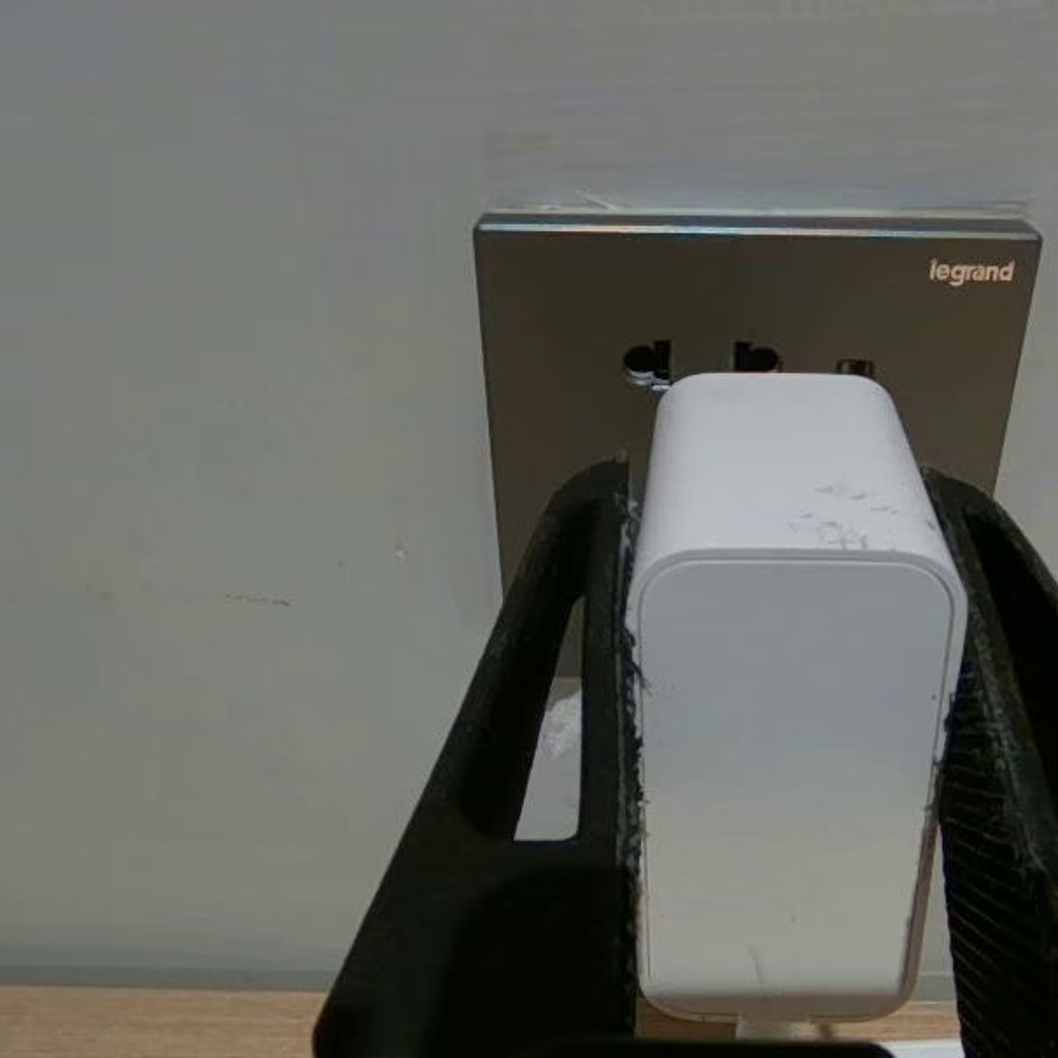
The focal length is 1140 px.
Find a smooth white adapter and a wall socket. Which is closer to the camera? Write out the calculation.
Smooth white adapter: pixel (794, 594), depth ≈ 8.4 cm
Wall socket: pixel (631, 302), depth ≈ 16.5 cm
Depths: 8.4 < 16.5
Closer to the camera: smooth white adapter
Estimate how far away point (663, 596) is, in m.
0.08
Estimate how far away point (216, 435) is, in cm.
18.0
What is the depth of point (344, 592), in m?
0.20
